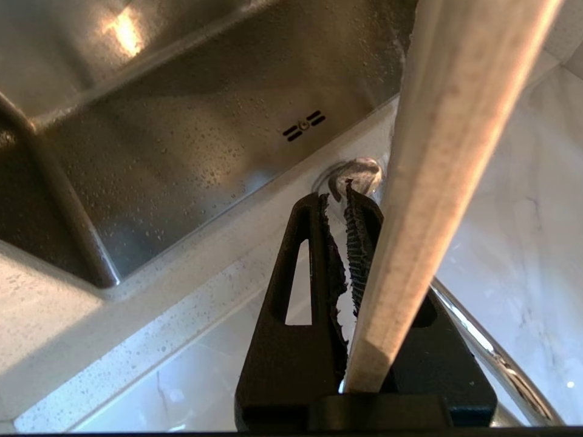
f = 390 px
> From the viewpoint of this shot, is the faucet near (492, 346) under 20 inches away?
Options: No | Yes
Yes
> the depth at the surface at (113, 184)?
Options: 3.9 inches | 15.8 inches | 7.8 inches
15.8 inches
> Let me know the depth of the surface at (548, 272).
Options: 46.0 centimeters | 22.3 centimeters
46.0 centimeters
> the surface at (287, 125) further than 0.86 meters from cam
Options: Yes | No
No
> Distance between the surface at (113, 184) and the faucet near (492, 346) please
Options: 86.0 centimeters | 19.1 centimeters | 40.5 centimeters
40.5 centimeters
